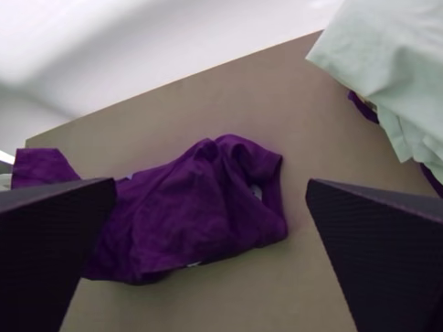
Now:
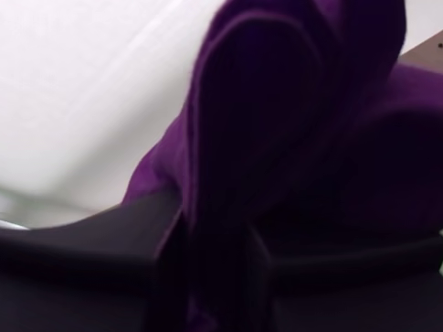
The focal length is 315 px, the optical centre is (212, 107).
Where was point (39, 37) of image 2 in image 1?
out of view
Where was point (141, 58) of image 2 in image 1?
out of view
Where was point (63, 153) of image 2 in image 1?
[73, 32]
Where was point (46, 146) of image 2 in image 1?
[56, 21]
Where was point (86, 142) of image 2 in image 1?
[110, 19]
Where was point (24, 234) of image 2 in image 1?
on the gripper
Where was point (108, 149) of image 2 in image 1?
[130, 33]
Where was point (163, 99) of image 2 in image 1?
out of view
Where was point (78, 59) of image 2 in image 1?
out of view
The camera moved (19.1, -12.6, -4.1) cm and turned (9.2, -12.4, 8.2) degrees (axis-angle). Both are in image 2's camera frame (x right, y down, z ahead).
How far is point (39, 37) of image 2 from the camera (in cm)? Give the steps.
In image 1: out of view, so can't triangulate
Estimated depth: about 40.2 cm
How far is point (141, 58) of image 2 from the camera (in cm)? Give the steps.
In image 1: out of view, so can't triangulate
Estimated depth: about 46.4 cm
